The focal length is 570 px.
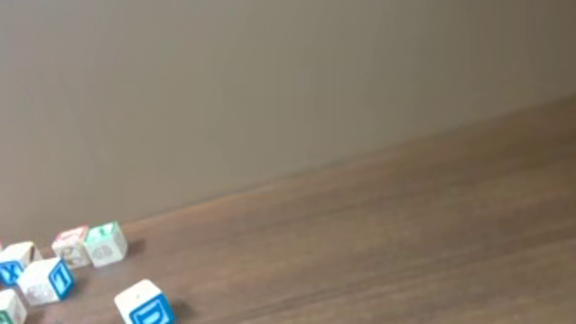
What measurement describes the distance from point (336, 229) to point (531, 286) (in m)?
0.190

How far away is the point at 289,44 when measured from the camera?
604 millimetres

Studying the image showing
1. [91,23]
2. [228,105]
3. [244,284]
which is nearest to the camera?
[244,284]

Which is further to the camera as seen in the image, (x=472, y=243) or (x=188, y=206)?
(x=188, y=206)

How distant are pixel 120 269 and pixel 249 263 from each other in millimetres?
142

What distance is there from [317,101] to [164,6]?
18.8cm

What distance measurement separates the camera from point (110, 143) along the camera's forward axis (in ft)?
2.086

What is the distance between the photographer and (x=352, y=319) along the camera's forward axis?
1.315 feet

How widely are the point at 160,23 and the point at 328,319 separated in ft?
1.144

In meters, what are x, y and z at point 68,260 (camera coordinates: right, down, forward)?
(-0.219, 0.099, 0.592)

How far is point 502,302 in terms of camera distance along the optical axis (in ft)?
1.216

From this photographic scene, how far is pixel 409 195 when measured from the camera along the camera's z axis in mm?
538

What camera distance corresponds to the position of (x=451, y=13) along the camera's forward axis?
0.599 metres

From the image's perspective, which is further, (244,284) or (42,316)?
(42,316)

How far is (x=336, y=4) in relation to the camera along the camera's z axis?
1.935 ft

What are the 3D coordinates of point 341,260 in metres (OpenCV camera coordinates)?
(0.046, 0.082, 0.473)

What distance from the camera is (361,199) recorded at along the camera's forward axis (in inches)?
21.98

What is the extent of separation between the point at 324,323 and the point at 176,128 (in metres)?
0.310

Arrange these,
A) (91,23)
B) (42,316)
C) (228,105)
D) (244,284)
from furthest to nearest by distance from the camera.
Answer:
1. (228,105)
2. (91,23)
3. (42,316)
4. (244,284)

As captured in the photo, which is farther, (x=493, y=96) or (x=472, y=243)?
(x=493, y=96)

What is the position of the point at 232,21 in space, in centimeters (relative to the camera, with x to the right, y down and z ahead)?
(-5.6, -14.5, 59.1)

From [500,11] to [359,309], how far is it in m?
0.380

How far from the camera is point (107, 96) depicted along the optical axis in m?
0.615
